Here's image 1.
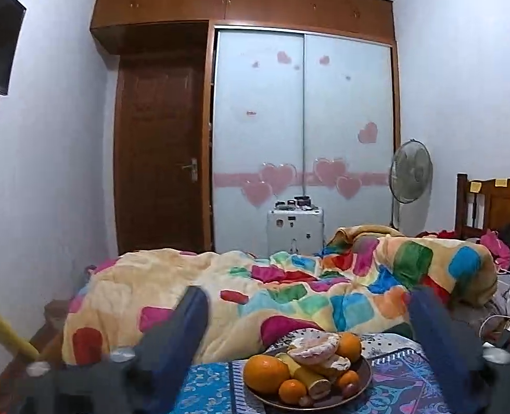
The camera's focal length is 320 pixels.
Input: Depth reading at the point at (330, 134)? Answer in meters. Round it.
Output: ~2.3 m
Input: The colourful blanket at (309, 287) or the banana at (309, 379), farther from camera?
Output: the colourful blanket
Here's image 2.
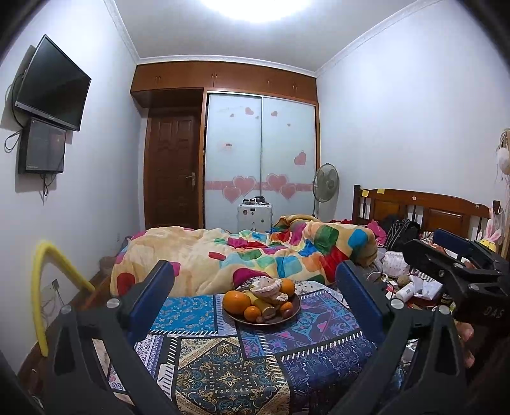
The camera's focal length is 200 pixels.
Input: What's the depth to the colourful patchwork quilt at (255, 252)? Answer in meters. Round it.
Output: ~1.0 m
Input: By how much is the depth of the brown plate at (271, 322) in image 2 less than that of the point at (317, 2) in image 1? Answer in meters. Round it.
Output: 1.8 m
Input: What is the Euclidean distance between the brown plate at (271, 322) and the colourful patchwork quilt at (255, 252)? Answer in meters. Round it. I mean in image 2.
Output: ~0.6 m
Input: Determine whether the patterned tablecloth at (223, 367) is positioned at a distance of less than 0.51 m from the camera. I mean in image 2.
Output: yes
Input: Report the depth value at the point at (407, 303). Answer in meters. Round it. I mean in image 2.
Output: ~0.6 m
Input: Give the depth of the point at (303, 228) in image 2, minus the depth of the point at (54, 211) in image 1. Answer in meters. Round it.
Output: -0.7 m
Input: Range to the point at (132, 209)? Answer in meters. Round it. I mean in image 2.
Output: ~2.4 m
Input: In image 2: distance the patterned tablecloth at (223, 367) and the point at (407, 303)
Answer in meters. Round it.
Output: ~0.8 m
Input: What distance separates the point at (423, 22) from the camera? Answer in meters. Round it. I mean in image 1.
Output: ~1.9 m
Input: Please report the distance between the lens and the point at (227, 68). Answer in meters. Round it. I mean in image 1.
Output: ~2.2 m
